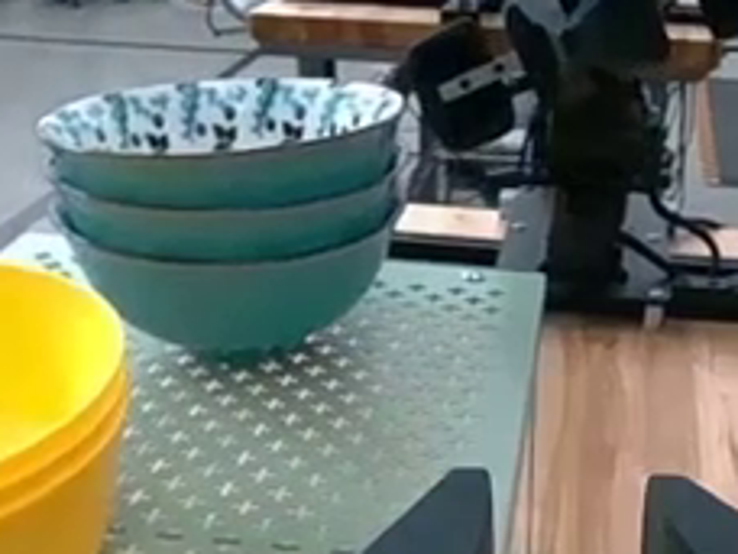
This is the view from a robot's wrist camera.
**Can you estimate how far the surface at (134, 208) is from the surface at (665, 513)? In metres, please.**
Approximately 0.263 m.

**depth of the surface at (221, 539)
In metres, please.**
I'd say 0.295 m.

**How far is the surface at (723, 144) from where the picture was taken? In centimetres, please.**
Close to 368.7 cm.

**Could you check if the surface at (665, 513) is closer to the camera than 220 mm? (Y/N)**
Y.

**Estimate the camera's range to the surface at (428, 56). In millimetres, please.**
Approximately 573 mm.

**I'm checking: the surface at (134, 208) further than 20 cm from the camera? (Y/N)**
Y.

